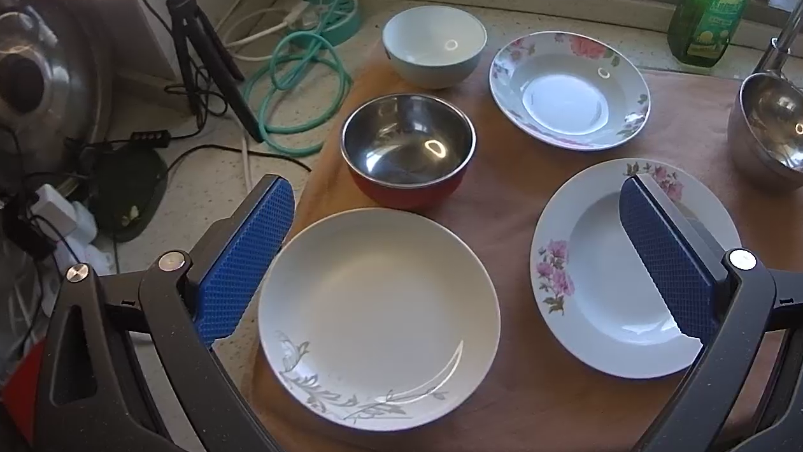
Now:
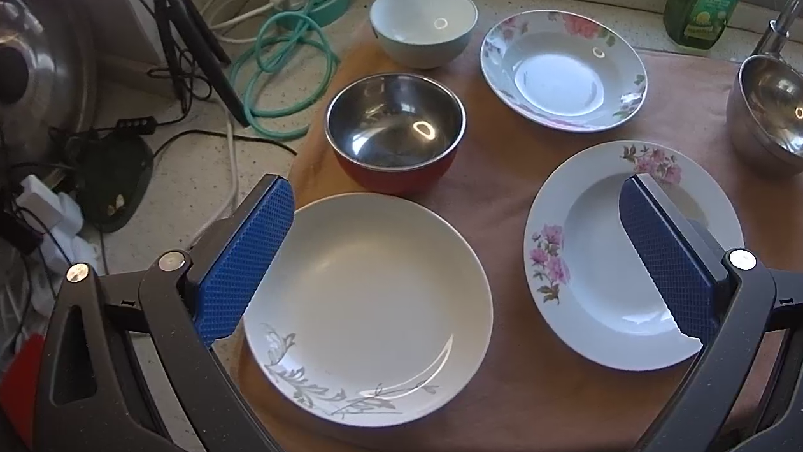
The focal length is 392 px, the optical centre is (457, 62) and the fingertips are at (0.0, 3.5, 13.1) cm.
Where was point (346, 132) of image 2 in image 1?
[360, 149]
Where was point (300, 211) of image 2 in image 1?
[315, 224]
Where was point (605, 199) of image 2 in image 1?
[610, 214]
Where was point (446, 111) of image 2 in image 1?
[457, 130]
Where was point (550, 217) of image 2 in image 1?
[556, 232]
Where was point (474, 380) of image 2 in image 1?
[482, 387]
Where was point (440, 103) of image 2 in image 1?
[451, 123]
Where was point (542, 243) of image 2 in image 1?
[548, 256]
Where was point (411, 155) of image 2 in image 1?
[422, 173]
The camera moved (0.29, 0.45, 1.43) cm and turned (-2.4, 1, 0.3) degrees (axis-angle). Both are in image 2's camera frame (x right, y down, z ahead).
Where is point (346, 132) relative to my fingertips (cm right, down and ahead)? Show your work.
Match in image 1: (360, 149)
Lens distortion: small
With the camera's turn undone = (360, 149) rotated by (2.4, -1, -0.3) degrees = (354, 133)
Parallax in x = 354 - 346 = 8 px, too small to triangulate
Estimated depth ~ 31.2 cm
Right of the camera ~ -9.3 cm
Down from the camera ~ 5.8 cm
Offset = (right, down, depth) - fingertips = (-9.3, 5.8, 31.2) - (0.0, 3.5, 13.1) = (-9.3, 2.3, 18.1) cm
Between the fingers? no
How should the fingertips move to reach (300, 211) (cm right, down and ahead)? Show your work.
Match in image 1: (315, 224)
Lens distortion: too large to triangulate
Estimated depth ~ 27.0 cm
Right of the camera ~ -12.1 cm
Down from the camera ~ 11.5 cm
Offset = (right, down, depth) - fingertips = (-12.1, 11.5, 27.0) - (0.0, 3.5, 13.1) = (-12.1, 8.0, 13.9) cm
Between the fingers? no
